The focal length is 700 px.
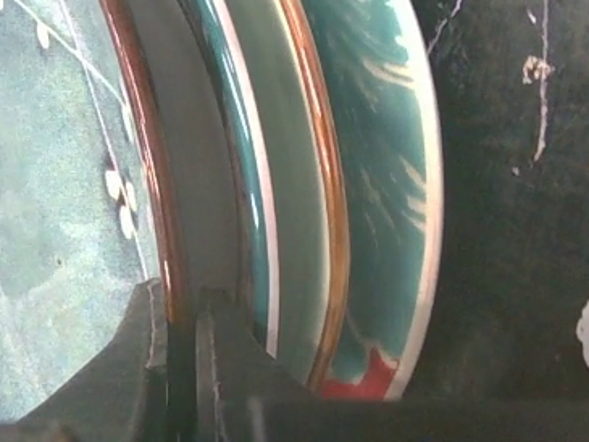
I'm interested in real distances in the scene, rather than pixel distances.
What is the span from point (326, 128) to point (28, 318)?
137mm

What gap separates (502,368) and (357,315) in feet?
0.14

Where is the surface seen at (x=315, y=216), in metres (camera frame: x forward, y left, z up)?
(0.139, -0.004, 0.001)

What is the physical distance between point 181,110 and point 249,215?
0.02 metres

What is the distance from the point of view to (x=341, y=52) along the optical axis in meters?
0.15

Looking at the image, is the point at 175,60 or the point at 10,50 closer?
the point at 175,60

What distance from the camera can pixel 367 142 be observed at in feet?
0.50

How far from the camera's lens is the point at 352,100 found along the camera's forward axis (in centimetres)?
15.3

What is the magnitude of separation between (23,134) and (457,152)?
128 mm

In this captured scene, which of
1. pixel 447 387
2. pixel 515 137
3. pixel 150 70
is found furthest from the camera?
pixel 447 387

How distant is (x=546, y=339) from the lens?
0.566ft

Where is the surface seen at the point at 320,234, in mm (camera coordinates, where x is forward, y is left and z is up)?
(141, -5, -3)

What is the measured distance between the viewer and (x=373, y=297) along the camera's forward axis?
163 millimetres

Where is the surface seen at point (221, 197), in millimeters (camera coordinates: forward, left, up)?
(134, 14, 5)

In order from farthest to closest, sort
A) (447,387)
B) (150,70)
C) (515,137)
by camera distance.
(447,387)
(515,137)
(150,70)

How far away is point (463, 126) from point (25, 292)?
0.15 m

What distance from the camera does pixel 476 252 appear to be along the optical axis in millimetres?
178

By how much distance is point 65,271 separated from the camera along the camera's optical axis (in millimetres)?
205

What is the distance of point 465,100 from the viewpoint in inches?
6.74

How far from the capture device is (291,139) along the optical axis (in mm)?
134

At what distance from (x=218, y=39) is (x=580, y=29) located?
0.08 metres

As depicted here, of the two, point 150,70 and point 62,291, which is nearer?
point 150,70

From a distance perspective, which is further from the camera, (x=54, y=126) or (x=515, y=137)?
(x=54, y=126)
